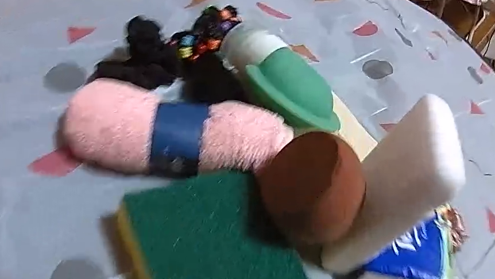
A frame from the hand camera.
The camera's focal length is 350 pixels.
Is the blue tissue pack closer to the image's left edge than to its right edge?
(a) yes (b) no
b
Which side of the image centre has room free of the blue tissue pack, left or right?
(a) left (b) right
a
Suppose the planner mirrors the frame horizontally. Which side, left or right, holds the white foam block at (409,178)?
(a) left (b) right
a
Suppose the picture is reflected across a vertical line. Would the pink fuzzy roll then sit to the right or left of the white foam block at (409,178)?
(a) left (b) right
b
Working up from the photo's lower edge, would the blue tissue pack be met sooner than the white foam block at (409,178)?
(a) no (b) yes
b
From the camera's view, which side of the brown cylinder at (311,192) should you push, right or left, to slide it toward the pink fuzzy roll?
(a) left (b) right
b
